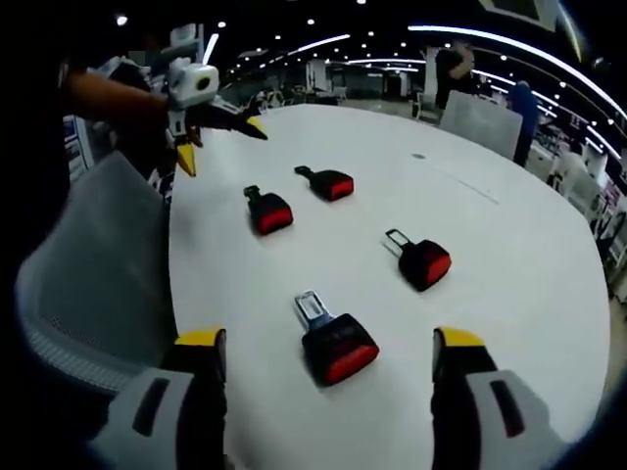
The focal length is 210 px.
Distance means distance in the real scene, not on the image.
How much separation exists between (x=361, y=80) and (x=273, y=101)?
2463 mm

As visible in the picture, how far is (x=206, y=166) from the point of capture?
0.51 meters

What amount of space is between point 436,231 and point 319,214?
171mm

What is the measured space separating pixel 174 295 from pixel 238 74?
21.458ft

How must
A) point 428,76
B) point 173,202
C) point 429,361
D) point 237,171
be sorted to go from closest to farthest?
point 429,361, point 173,202, point 237,171, point 428,76

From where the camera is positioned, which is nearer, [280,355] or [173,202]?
[280,355]

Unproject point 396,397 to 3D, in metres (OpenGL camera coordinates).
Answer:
(0.061, -0.126, -0.121)

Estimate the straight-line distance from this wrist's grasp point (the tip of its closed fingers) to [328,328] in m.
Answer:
0.02

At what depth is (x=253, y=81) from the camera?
431.3 centimetres

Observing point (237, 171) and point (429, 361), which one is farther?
point (237, 171)

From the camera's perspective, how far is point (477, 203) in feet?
1.04

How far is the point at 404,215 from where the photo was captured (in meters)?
0.29

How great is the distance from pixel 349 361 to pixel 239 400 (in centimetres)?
9.9

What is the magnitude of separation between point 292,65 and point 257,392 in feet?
21.27

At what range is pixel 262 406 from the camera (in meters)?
0.12

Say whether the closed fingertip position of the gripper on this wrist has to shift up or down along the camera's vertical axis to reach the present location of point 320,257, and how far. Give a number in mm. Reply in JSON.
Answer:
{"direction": "up", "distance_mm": 41}

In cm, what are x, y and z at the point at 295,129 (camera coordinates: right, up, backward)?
(-9.9, 43.5, -73.6)

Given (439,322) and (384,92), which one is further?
(384,92)

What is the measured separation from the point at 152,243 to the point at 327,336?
0.33 metres

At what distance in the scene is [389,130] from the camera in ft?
2.33

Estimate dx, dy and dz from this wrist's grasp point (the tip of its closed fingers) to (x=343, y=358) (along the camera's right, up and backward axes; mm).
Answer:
(12, -23, -3)

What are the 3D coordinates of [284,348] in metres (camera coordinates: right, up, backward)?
(-0.031, -0.095, -0.161)

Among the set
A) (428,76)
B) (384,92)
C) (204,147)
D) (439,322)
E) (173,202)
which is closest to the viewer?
(439,322)

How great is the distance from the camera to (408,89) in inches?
156.16

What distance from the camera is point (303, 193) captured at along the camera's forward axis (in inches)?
13.68

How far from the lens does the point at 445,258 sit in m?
0.19

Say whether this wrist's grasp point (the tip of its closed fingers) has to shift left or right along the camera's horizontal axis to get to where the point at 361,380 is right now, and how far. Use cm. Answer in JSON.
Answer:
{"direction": "right", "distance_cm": 2.9}
